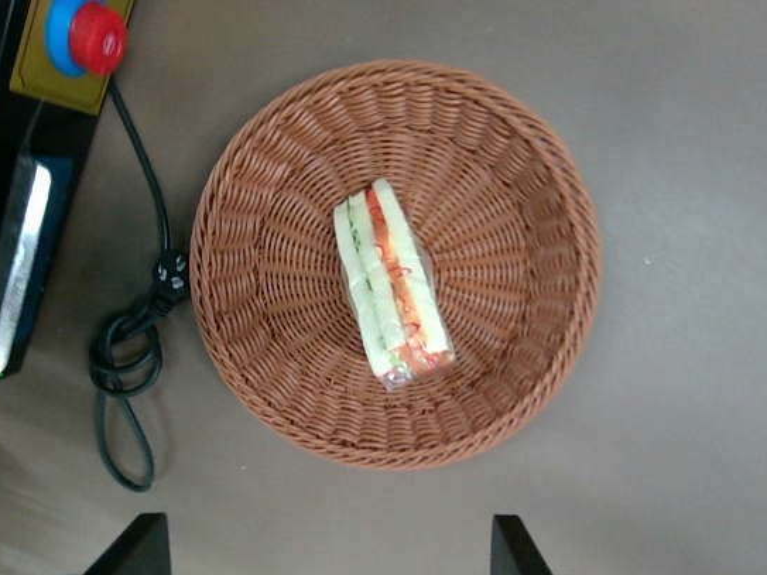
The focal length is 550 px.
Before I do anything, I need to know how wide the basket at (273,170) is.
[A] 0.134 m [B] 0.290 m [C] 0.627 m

B

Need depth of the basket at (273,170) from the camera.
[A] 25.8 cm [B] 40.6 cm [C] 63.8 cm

B

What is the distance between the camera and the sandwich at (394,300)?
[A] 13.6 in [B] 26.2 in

A

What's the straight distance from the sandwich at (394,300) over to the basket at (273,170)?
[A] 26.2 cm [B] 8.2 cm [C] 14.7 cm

C

